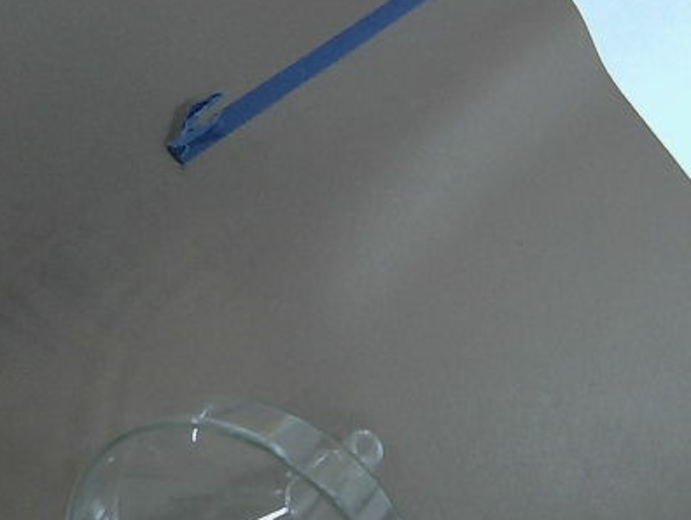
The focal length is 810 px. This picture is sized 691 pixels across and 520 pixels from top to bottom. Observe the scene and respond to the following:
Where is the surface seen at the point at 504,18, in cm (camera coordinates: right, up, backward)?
(8.0, 12.1, -41.7)

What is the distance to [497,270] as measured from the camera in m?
0.367

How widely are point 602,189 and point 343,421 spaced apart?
185 millimetres

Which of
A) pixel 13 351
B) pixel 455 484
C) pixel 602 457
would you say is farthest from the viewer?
pixel 602 457

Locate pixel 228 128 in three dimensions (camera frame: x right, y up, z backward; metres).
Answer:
(-0.048, 0.054, -0.336)

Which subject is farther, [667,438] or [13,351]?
[667,438]

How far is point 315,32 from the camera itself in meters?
0.369

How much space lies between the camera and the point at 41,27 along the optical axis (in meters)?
0.318

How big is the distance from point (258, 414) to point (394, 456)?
5.8 cm

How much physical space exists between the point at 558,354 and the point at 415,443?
8.5cm

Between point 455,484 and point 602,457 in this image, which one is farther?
point 602,457

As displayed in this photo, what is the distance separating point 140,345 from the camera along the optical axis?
29.3cm

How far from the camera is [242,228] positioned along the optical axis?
0.324 meters

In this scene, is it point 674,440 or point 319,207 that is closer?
point 319,207

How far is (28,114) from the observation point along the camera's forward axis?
30.5 centimetres

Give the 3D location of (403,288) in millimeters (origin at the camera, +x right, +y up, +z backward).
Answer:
(24, -12, -345)

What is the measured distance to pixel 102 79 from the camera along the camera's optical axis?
321mm

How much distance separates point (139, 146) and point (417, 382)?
5.75 inches

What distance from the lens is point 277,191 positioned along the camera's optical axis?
1.102 feet

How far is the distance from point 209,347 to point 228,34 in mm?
138

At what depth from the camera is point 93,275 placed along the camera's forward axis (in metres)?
0.295

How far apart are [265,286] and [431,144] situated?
0.109 meters

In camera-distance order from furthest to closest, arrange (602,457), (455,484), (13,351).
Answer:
(602,457) → (455,484) → (13,351)
